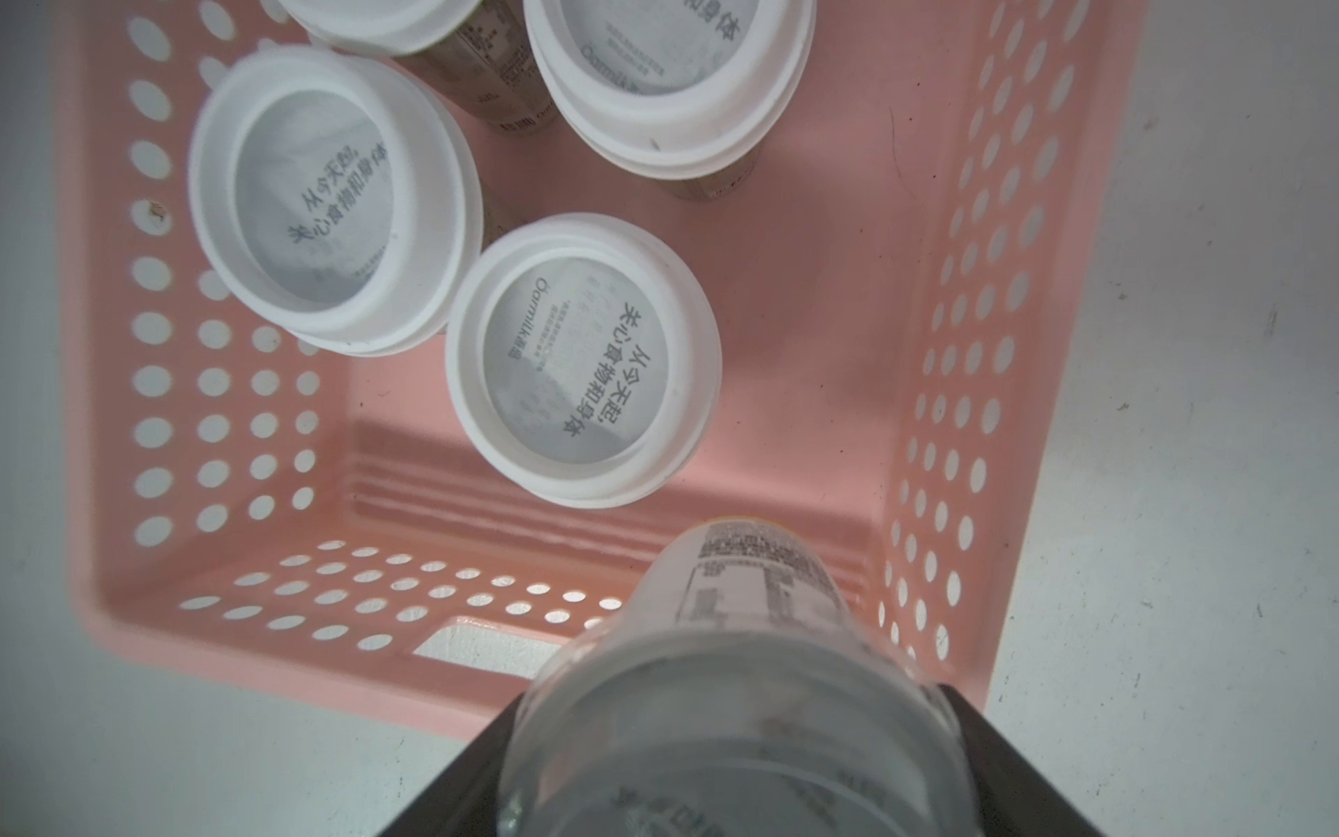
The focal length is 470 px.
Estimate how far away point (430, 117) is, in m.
0.123
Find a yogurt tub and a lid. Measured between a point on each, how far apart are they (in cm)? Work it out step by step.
Yogurt tub: at (583, 338), depth ≈ 12.2 cm
Lid: at (337, 199), depth ≈ 12.5 cm
Offset in the image plane ≈ 7.6 cm
Depth offset = 12.5 - 12.2 = 0.3 cm
Total distance = sqrt(offset in the image plane^2 + depth offset^2) = sqrt(7.6^2 + 0.3^2) = 7.6 cm
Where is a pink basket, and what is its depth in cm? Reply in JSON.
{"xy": [295, 521], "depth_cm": 19.2}
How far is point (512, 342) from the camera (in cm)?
12.4
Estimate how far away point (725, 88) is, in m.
0.111
